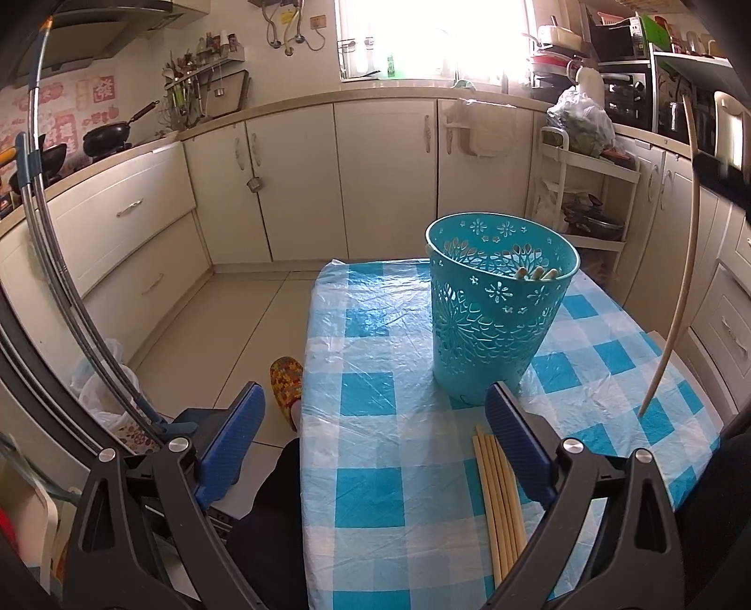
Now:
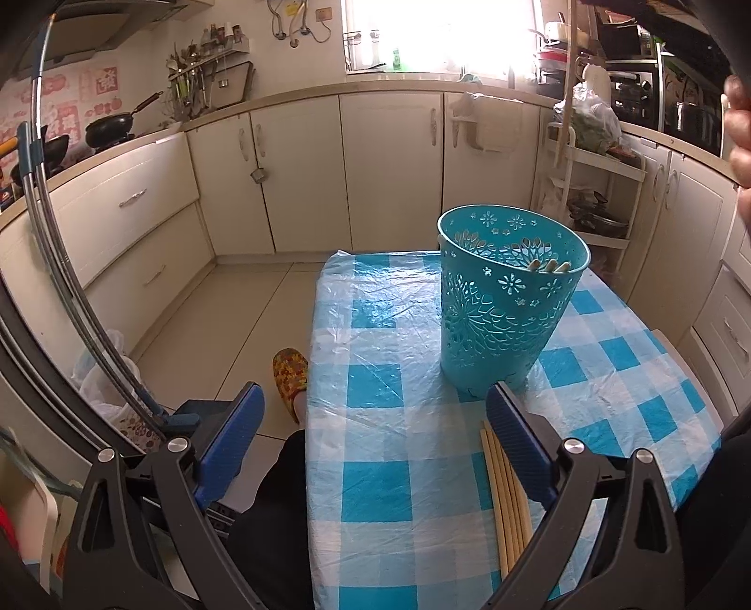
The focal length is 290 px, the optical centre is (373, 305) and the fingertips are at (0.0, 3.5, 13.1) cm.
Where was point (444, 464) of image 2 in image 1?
[436, 471]
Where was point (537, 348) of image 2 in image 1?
[528, 354]
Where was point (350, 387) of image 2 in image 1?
[344, 395]
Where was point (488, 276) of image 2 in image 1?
[475, 285]
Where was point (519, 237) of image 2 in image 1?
[510, 244]
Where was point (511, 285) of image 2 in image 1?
[498, 294]
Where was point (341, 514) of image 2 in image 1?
[335, 520]
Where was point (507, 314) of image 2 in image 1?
[495, 322]
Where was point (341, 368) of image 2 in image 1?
[335, 376]
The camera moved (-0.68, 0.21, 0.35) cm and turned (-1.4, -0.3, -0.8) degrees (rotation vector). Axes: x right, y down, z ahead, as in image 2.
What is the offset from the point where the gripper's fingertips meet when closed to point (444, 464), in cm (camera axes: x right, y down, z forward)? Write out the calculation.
Match in image 1: (436, 471)
Lens distortion: significant, but it mostly cancels in the depth
With the camera's turn undone = (436, 471) rotated by (1.4, 0.3, 0.8) degrees = (434, 463)
Shift in x = 434 − 444 = -10 px
Pixels from centre = 434 − 373 = 61 px
Depth = (focal length × move right − pixels from centre × move ahead) / shift = (290 × (-0.68) − 61 × 0.35) / (-10) = (-197.2 − 21.35) / (-10) = -218.55 / (-10) = 21.9 cm
Right of the camera ≈ 6.1 cm
Down from the camera ≈ 14.0 cm
From the fingertips = (right, down, depth) − fingertips = (6.1, 14.0, 21.9) − (0.0, 3.5, 13.1) = (6.1, 10.5, 8.8) cm
If I closed now, would that point be between the fingertips? no
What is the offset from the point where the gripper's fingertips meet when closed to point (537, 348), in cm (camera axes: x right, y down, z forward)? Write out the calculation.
Match in image 1: (528, 354)
Lens distortion: too large to triangulate
Estimated depth ≈ 21.8 cm
Right of the camera ≈ 14.1 cm
Down from the camera ≈ 3.7 cm
From the fingertips = (right, down, depth) − fingertips = (14.1, 3.7, 21.8) − (0.0, 3.5, 13.1) = (14.1, 0.2, 8.7) cm
If I closed now, would that point be between the fingertips? no
